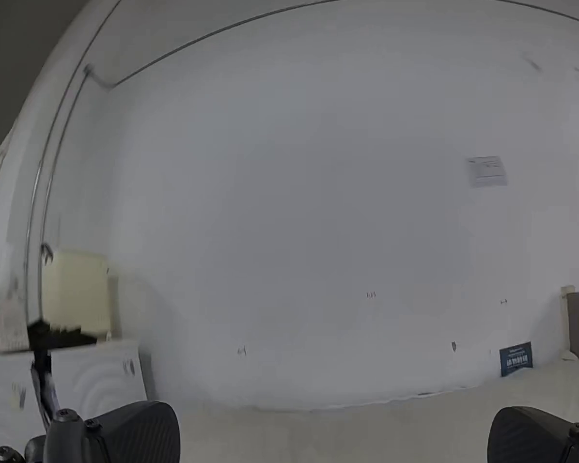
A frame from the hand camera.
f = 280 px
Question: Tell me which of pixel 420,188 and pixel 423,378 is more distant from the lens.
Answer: Pixel 420,188, by depth.

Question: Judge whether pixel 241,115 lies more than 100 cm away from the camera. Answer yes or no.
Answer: yes

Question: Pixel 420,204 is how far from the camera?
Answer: The depth is 115.1 cm.

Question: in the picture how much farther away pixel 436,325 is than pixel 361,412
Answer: Approximately 15.8 cm.

